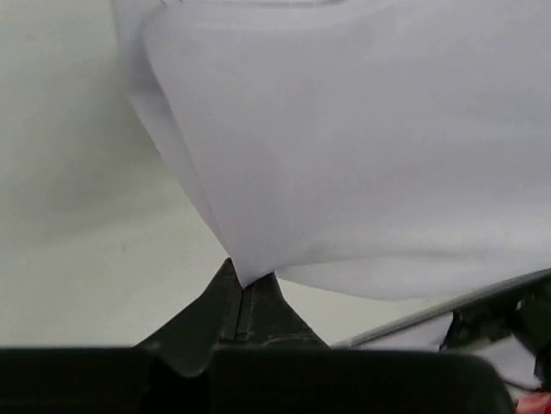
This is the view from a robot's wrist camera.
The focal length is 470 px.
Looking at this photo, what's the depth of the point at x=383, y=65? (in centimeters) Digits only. 27.8
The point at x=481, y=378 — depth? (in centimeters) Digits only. 3.4
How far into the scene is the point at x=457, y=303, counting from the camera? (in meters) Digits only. 0.529
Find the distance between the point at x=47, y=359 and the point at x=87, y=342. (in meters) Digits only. 0.361
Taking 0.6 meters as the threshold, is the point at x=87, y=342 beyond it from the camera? nope
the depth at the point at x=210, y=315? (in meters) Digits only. 0.095
